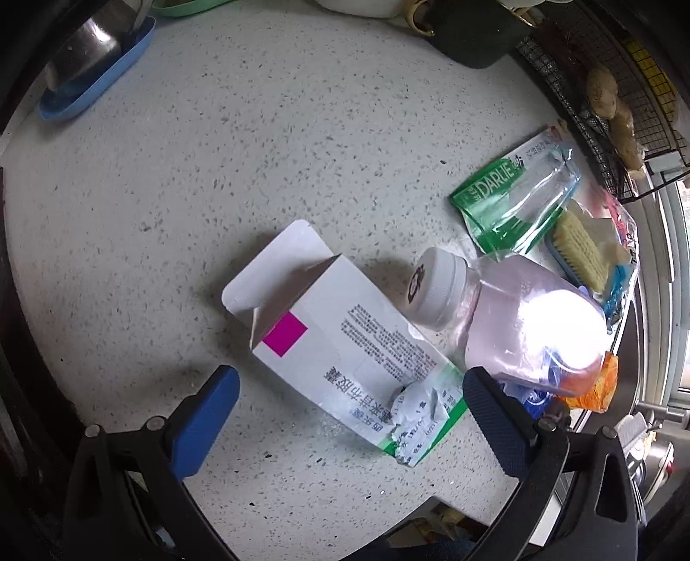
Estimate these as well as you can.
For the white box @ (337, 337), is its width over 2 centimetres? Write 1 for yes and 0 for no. 1
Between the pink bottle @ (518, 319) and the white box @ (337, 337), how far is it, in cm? About 8.7 centimetres.
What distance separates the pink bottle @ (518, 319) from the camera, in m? About 0.110 metres.
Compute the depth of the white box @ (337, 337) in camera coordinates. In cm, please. About 10.8 centimetres.
